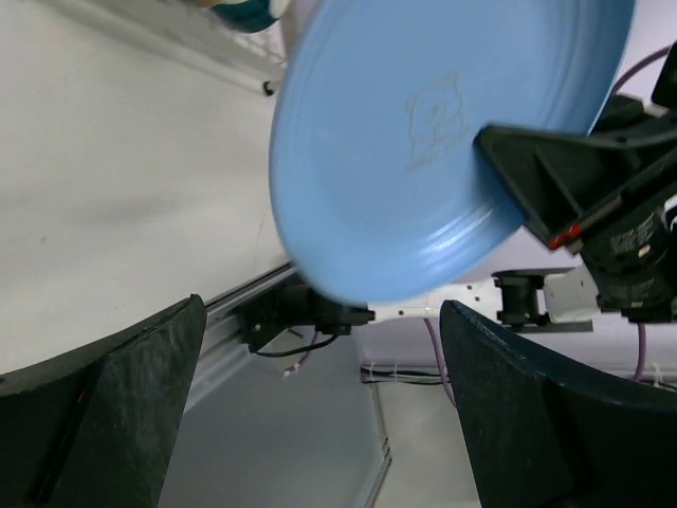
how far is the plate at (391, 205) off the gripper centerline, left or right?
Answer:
Right: 3.3 centimetres
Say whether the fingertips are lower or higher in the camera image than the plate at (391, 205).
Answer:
Lower
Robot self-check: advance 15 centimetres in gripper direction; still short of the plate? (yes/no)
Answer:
No
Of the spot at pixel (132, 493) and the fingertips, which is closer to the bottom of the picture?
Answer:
The spot at pixel (132, 493)
